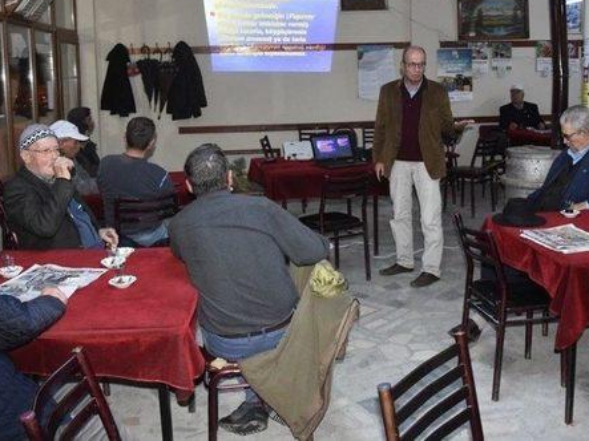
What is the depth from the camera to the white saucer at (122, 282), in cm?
249.7
